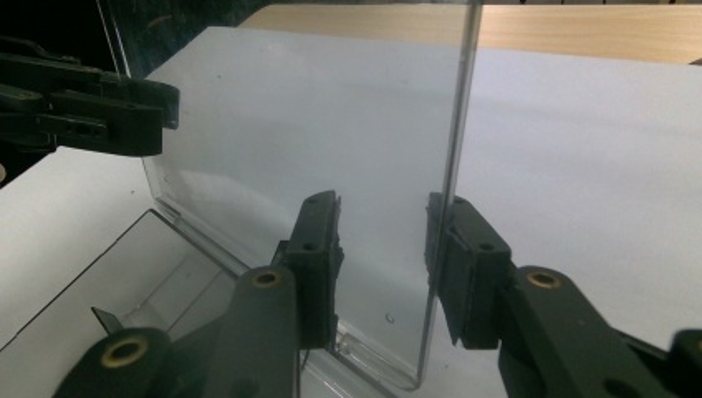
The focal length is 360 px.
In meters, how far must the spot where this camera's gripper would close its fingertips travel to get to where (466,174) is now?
0.12

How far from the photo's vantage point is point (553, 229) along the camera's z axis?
17.4 centimetres

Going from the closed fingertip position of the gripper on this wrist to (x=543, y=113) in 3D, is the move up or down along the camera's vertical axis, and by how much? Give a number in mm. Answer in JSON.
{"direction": "up", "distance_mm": 59}

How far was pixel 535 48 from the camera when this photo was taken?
29.4 centimetres

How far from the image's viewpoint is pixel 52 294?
0.851 feet

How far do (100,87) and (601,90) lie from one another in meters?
0.28

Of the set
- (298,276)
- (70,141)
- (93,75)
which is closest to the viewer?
(298,276)

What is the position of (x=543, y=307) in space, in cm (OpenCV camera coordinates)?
(3.4, 1.9, 6.2)

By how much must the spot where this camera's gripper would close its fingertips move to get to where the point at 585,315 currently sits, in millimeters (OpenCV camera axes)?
(31, 13, -52)

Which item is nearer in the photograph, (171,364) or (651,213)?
(171,364)

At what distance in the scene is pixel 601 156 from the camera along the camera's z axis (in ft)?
0.62

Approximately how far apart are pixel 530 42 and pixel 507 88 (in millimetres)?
94

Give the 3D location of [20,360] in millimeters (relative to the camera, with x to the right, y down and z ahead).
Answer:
(-168, 83, 183)

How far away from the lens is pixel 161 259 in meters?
0.23

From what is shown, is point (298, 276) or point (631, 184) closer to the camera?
point (298, 276)

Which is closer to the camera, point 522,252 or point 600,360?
point 600,360

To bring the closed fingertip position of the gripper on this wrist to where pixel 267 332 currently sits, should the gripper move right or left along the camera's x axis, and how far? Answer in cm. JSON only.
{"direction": "left", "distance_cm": 2.2}

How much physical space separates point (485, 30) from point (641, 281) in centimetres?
26.3

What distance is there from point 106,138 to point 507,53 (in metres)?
0.26

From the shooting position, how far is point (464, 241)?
77 millimetres

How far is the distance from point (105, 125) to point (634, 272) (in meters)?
0.23

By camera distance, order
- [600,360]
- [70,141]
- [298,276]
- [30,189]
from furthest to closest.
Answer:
[30,189] → [70,141] → [298,276] → [600,360]

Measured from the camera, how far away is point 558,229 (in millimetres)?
173

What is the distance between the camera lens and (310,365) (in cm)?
16.9

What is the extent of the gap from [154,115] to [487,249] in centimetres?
15.4

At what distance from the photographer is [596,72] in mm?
226

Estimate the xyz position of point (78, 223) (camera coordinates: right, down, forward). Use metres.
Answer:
(-0.233, 0.021, 0.306)
